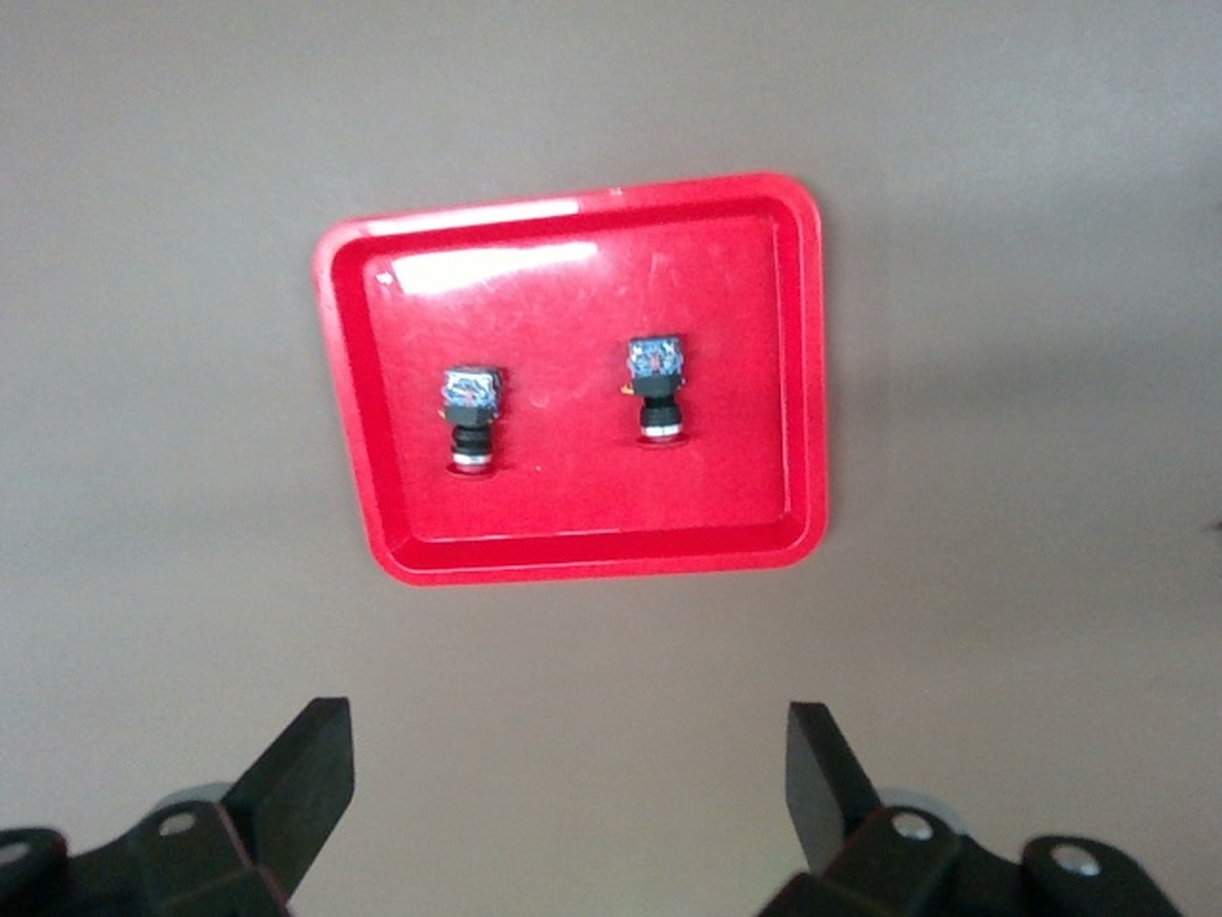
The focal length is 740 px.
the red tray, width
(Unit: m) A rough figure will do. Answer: 0.33
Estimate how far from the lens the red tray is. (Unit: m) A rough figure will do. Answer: 0.51
